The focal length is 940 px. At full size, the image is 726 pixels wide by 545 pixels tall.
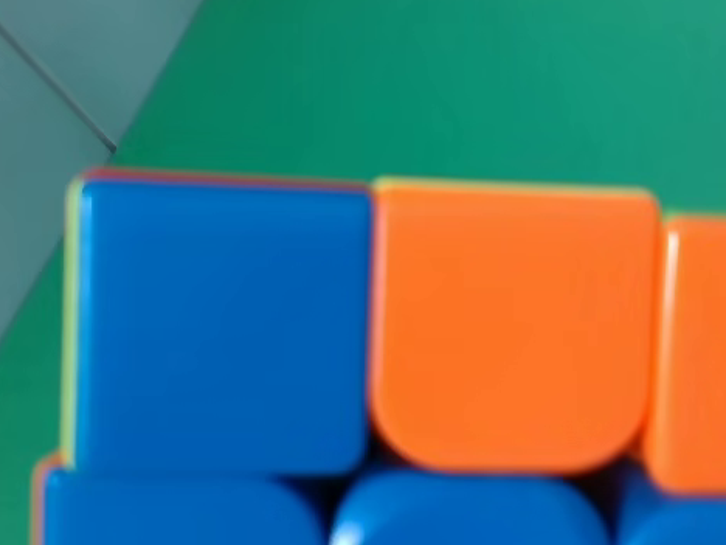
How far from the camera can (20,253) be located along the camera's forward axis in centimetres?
55.3

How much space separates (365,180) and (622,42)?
0.474 feet

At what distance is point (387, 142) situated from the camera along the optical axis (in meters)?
0.502

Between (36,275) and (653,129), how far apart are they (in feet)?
1.171

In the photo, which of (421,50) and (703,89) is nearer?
(703,89)

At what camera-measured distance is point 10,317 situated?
1.812ft

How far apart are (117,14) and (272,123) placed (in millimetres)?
128

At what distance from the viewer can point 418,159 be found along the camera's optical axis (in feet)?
1.594

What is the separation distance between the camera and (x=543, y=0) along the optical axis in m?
0.509

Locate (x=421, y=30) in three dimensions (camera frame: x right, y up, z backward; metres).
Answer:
(0.033, 0.137, -0.537)

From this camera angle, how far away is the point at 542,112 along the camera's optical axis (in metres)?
0.467

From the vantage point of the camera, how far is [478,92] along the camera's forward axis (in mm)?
493

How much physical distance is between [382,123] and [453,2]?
8.7cm

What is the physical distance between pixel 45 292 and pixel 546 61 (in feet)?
1.018

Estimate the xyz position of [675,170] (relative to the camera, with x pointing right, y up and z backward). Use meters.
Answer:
(0.137, 0.045, -0.418)

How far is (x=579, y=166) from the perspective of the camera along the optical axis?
440mm

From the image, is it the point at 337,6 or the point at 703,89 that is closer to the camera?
the point at 703,89

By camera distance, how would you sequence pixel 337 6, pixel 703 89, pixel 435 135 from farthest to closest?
1. pixel 337 6
2. pixel 435 135
3. pixel 703 89

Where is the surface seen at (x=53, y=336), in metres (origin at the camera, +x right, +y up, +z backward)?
(-0.173, -0.036, -0.531)

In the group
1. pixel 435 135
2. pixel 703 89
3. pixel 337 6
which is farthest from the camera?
pixel 337 6

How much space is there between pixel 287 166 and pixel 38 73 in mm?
158

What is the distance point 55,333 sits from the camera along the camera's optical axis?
0.532m
